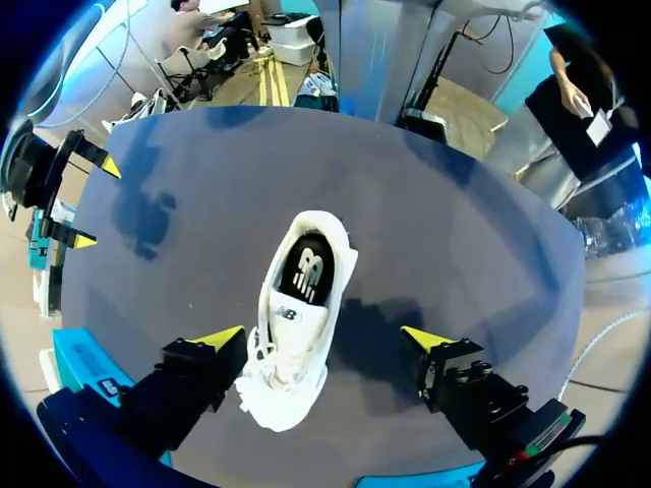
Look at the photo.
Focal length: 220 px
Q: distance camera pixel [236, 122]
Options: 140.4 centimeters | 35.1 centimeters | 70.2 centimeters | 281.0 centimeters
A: 35.1 centimeters
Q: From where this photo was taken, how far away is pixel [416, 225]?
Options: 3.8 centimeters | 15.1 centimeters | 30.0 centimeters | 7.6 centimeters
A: 30.0 centimeters
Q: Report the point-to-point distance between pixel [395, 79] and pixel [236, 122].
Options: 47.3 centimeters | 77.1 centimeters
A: 47.3 centimeters
